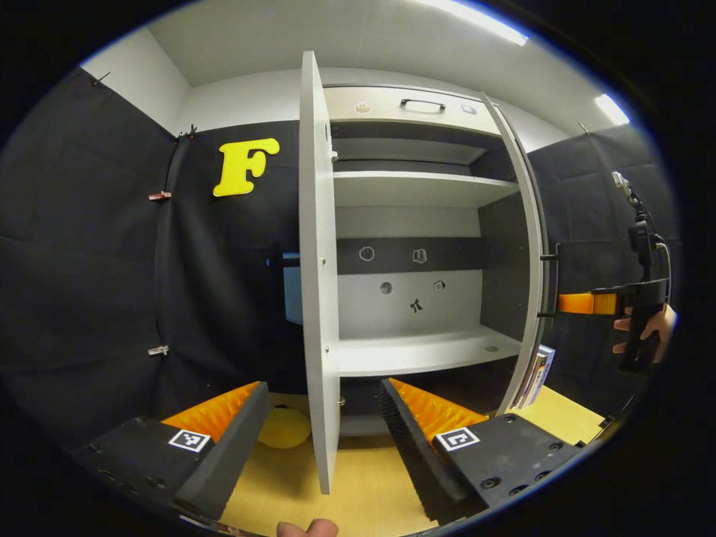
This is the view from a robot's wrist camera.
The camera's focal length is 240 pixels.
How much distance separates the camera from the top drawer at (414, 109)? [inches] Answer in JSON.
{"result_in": 18.1}

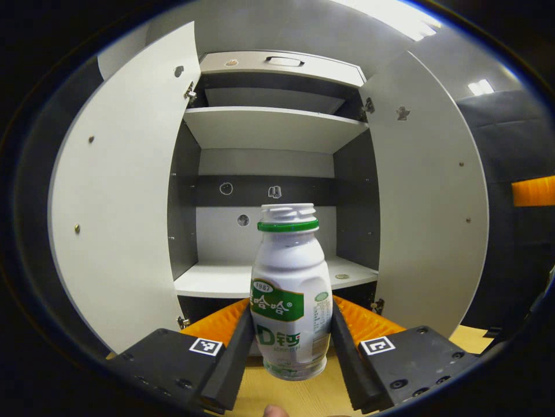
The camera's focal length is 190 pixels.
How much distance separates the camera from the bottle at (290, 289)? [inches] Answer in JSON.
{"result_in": 3.7}

